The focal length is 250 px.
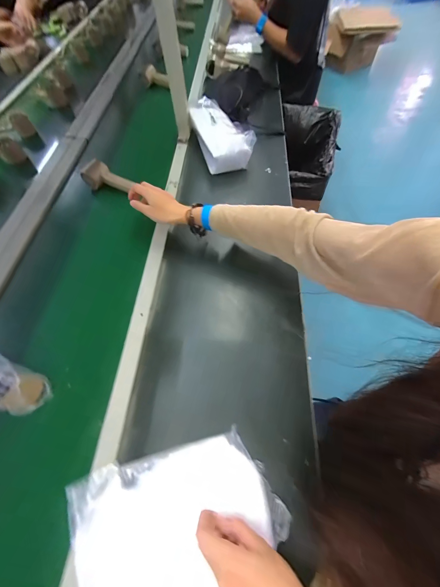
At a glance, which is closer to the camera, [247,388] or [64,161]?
[247,388]

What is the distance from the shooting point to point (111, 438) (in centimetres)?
37.5

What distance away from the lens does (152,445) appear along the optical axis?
1.375 feet

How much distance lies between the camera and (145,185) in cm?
53.3

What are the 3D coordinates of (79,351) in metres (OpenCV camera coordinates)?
(-0.278, 0.114, 0.488)

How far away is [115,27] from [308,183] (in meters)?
1.30

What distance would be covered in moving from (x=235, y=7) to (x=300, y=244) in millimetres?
1144

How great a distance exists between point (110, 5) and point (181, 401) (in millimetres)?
1923

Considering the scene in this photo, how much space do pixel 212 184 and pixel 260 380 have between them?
526 millimetres

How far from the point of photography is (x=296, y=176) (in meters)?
0.92

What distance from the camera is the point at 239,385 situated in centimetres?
52.3

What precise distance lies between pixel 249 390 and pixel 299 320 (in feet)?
0.58

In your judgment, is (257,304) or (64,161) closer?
(257,304)

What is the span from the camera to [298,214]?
399mm

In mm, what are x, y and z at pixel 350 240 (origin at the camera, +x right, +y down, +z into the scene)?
(172, -70, 327)

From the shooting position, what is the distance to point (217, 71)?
912 millimetres

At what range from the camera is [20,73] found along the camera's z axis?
104.3 centimetres

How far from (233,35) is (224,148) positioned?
2.832ft

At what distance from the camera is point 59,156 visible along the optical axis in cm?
80.0

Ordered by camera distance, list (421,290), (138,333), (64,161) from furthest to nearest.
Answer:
1. (64,161)
2. (138,333)
3. (421,290)

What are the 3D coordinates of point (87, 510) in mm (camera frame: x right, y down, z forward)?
(-181, 296, 338)

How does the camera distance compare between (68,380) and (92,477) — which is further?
(68,380)

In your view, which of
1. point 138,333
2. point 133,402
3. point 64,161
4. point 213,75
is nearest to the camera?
point 133,402
